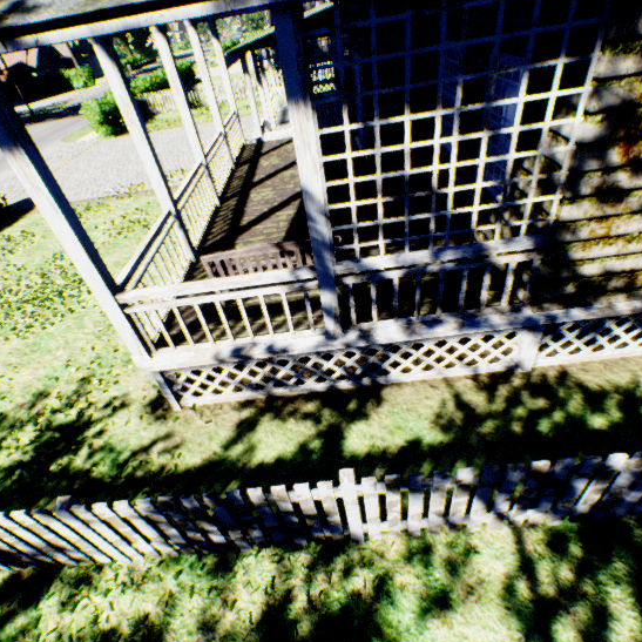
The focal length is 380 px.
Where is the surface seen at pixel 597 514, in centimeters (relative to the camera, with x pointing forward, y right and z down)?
(368, 263, 184)

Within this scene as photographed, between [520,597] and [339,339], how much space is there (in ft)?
9.79

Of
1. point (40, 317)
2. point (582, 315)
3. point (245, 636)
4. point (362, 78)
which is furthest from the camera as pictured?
point (362, 78)

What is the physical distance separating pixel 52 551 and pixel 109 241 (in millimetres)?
8745

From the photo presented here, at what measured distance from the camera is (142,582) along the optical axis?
12.8 feet

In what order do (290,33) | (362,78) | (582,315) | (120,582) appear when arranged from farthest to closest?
(362,78) → (582,315) → (120,582) → (290,33)

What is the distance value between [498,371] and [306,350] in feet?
9.08

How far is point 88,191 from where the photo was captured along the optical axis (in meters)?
14.3

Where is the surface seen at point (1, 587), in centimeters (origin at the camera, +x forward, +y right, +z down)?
(408, -344, 286)

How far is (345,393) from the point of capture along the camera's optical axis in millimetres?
5404

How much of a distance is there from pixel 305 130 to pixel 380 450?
3663mm

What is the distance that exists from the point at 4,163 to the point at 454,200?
81.6 ft

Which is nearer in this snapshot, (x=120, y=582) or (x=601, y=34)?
(x=601, y=34)

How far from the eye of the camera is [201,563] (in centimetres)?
400

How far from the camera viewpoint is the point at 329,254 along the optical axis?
3.95m

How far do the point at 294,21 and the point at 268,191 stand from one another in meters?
6.49

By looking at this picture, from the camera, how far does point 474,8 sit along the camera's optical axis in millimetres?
4935

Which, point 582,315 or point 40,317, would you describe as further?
point 40,317

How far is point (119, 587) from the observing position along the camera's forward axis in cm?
394

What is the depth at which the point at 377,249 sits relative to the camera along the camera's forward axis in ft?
20.7

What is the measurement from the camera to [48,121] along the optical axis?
3035cm

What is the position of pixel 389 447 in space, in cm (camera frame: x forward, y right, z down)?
(470, 84, 156)

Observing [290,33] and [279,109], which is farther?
[279,109]
